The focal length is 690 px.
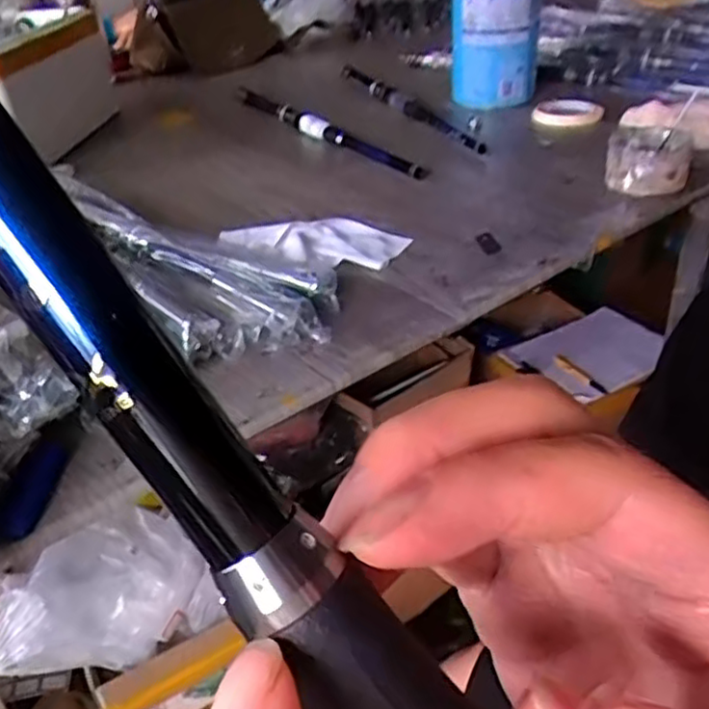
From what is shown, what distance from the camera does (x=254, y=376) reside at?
511 mm

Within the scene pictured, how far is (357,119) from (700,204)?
0.539 metres

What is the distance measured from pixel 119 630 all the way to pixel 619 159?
2.624 feet

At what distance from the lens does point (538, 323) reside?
1516 mm

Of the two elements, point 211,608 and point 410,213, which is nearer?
point 410,213

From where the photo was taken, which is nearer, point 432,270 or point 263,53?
point 432,270

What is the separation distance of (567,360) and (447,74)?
577mm

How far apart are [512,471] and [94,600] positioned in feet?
2.899

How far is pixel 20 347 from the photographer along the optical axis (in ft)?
1.438

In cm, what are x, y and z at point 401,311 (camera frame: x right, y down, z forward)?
(3.8, -3.5, 57.2)

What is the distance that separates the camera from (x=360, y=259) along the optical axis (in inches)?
25.26

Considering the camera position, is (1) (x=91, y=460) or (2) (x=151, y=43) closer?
(1) (x=91, y=460)

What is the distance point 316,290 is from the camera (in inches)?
22.15

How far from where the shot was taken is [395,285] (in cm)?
60.7

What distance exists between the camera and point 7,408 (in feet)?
1.403

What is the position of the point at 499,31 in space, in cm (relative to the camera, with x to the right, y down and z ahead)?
(18.6, -41.4, 89.0)

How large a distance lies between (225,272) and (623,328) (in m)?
1.088

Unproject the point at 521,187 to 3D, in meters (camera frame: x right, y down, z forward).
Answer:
(0.178, -0.178, 0.741)

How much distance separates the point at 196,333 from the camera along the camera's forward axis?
0.504 meters

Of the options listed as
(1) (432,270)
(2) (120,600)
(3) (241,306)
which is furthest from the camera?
(2) (120,600)

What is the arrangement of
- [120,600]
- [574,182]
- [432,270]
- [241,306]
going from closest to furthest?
[241,306] < [432,270] < [574,182] < [120,600]

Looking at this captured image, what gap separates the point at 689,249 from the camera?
2.995ft

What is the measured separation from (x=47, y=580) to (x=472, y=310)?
632 millimetres
